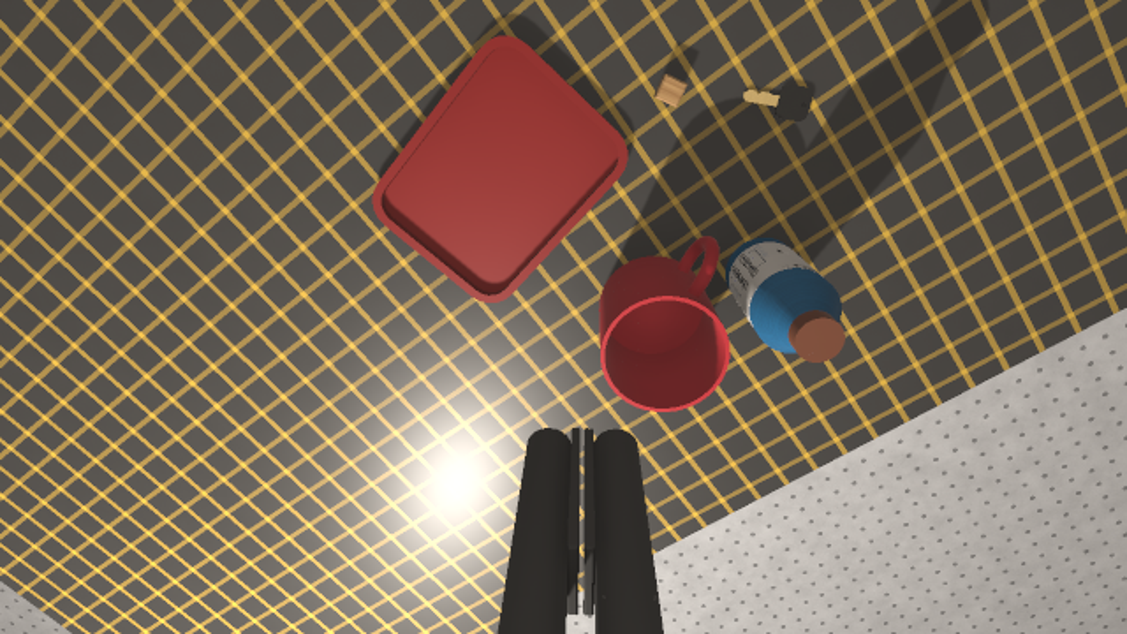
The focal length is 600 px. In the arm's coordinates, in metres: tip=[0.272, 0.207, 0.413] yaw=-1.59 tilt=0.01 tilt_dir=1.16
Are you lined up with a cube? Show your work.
Cube: at (670, 90)
Where the gripper would land: (589, 190)
Offset right in the picture ≈ 0.057 m
Offset up in the picture ≈ 0.074 m
Picture right, in the arm's axes = (cos(yaw), sin(yaw)) = (cos(-1.59), sin(-1.59)) = (-0.019, -1.000)
Picture up, in the arm's axes = (-sin(yaw), cos(yaw)) = (1.000, -0.019)
Move = offset right × picture right + offset up × picture up = 0.057 × (-0.019, -1.000) + 0.074 × (1.000, -0.019) = (0.073, -0.058) m
Target = tip + move = (0.272, 0.207) + (0.073, -0.058) = (0.345, 0.149) m
Length of the move = √(0.073² + (-0.058)²) = 0.093 m
Lined up (within 0.02 m)? 0.093 ≥ 0.02, so no
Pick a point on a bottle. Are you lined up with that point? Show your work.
Bottle: at (786, 300)
Where the gripper would land: (589, 190)
Offset right in the picture ≈ 0.129 m
Offset up in the picture ≈ -0.051 m
Picture right, in the arm's axes = (cos(yaw), sin(yaw)) = (cos(-1.59), sin(-1.59)) = (-0.019, -1.000)
Picture up, in the arm's axes = (-sin(yaw), cos(yaw)) = (1.000, -0.019)
Move = offset right × picture right + offset up × picture up = 0.129 × (-0.019, -1.000) + (-0.051) × (1.000, -0.019) = (-0.053, -0.128) m
Target = tip + move = (0.272, 0.207) + (-0.053, -0.128) = (0.219, 0.079) m
Length of the move = √((-0.053)² + (-0.128)²) = 0.139 m
Lined up (within 0.02 m)? 0.139 ≥ 0.02, so no
